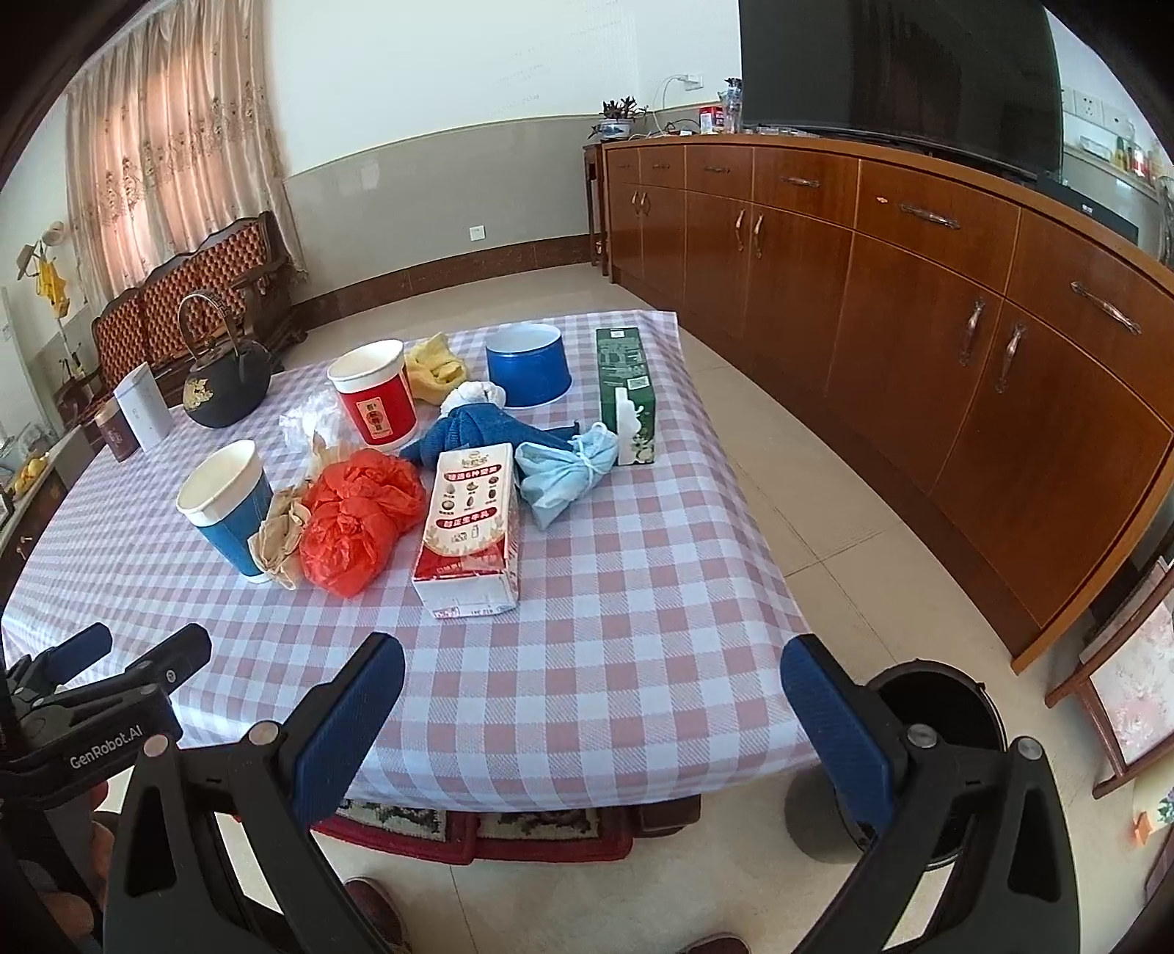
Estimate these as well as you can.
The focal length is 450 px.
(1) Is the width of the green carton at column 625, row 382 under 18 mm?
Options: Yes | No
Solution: No
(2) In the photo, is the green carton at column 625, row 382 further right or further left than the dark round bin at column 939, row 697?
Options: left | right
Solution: left
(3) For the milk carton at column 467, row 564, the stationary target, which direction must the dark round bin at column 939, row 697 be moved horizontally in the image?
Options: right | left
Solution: left
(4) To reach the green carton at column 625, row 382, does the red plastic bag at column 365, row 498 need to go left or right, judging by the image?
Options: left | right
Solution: right
